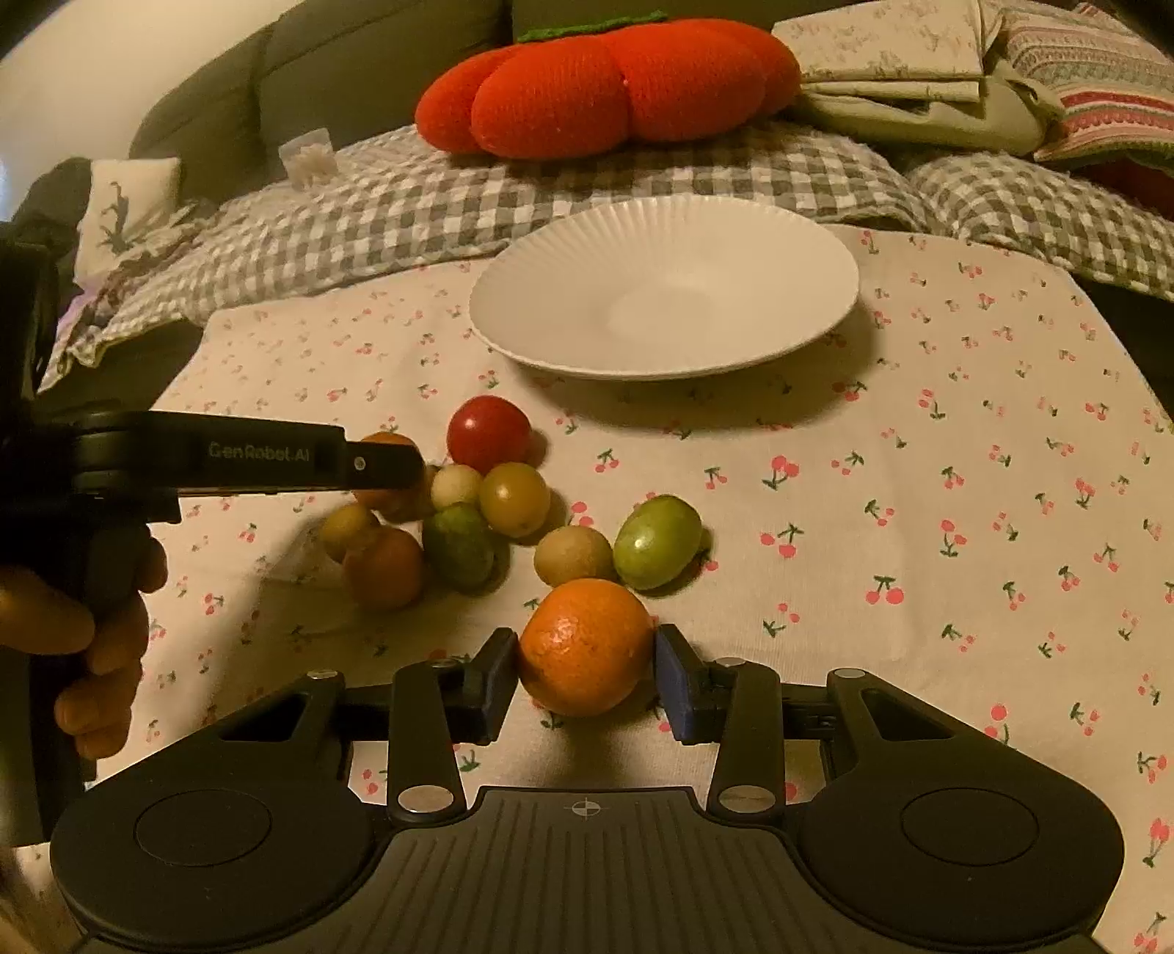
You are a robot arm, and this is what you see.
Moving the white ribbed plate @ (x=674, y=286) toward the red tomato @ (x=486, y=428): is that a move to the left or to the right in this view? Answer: left
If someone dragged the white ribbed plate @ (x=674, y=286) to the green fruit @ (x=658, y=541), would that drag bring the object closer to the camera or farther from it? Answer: closer
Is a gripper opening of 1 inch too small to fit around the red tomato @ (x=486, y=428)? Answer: yes
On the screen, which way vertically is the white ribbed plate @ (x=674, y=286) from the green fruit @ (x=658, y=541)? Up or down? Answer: up
